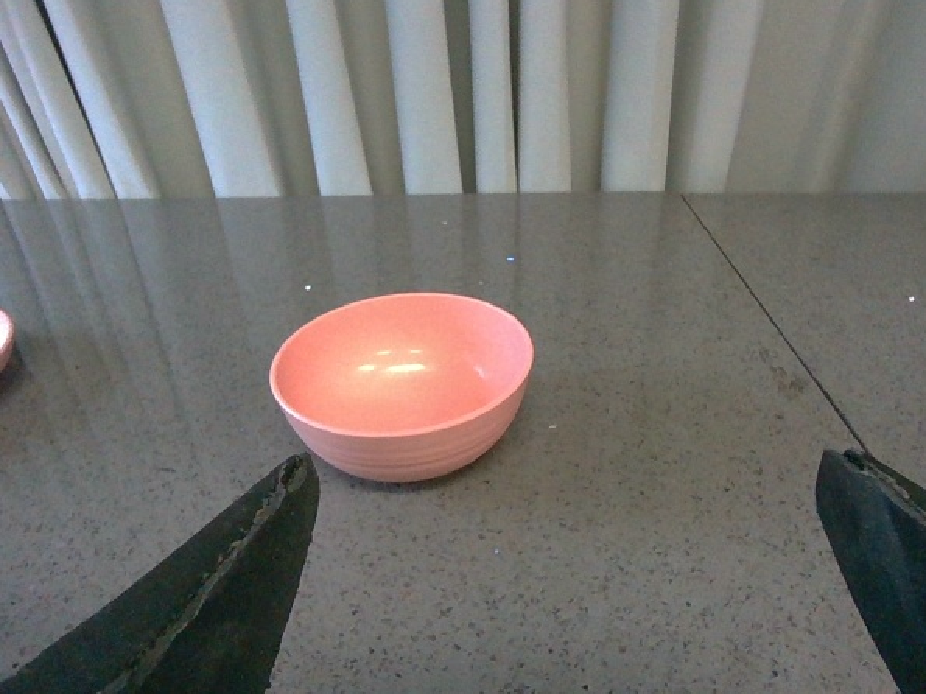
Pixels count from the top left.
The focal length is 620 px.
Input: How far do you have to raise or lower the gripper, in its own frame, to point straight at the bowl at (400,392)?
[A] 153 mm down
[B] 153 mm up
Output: [A] 153 mm down
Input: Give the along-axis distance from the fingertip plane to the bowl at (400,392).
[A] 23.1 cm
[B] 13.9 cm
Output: [A] 23.1 cm
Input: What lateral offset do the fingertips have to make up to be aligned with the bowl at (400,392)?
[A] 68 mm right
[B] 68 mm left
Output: [B] 68 mm left
